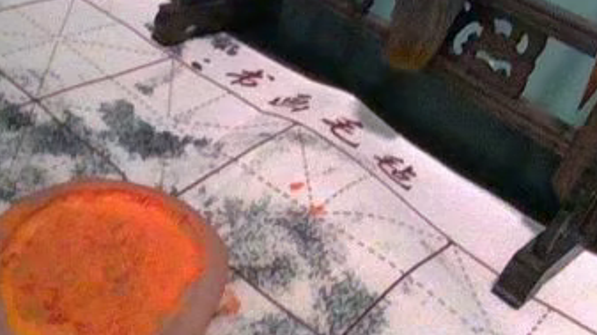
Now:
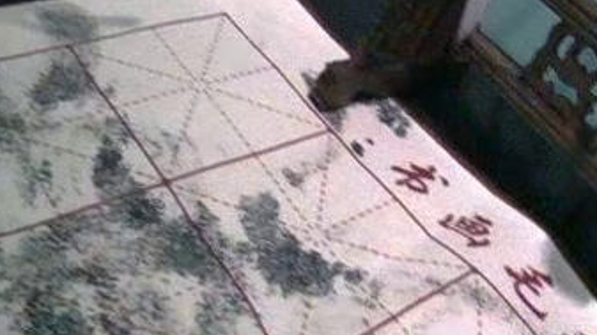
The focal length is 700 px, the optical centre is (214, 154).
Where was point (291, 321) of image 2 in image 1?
[152, 174]
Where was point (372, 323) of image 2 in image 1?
[217, 165]
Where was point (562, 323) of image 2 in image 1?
[372, 149]
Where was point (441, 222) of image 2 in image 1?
[270, 102]
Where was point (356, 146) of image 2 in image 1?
[196, 64]
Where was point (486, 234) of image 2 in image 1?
[306, 103]
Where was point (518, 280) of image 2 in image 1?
[333, 126]
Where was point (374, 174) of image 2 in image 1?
[212, 80]
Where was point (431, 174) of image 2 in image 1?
[259, 74]
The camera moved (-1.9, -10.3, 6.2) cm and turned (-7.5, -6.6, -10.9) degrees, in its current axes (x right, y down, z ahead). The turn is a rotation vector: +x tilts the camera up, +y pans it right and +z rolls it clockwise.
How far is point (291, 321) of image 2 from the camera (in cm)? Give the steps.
In image 1: (152, 174)
Lens distortion: small
With the camera's turn undone = (152, 174) rotated by (7.5, 6.6, 10.9) degrees = (238, 78)
Parallax in y = 78 - 321 = -243 px
Pixels from centre = 78 - 154 = -76 px
Depth = (focal length * move down - pixels from centre * move ahead) / parallax = (700 * (-10.3) - (-76) * 6.2) / (-243) = (-7210 - (-471.2)) / (-243) = -6738.8 / (-243) = 27.7 cm
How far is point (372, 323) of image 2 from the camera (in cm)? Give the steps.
In image 1: (217, 165)
Lens distortion: small
With the camera's turn undone = (217, 165) rotated by (7.5, 6.6, 10.9) degrees = (305, 81)
Parallax in y = 81 - 323 = -242 px
Pixels from centre = 81 - 154 = -73 px
Depth = (focal length * move down - pixels from centre * move ahead) / parallax = (700 * (-10.3) - (-73) * 6.2) / (-242) = (-7210 - (-452.6)) / (-242) = -6757.4 / (-242) = 27.9 cm
